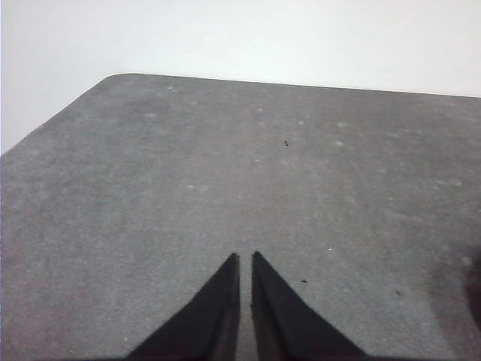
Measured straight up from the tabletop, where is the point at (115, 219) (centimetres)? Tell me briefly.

Relative to the tabletop, the height of the point at (115, 219) is 0.0 cm.

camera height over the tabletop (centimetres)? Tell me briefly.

The lens's height over the tabletop is 21.1 cm.

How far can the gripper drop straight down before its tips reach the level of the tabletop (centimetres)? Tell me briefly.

The fingertips are 11.9 cm off the tabletop.

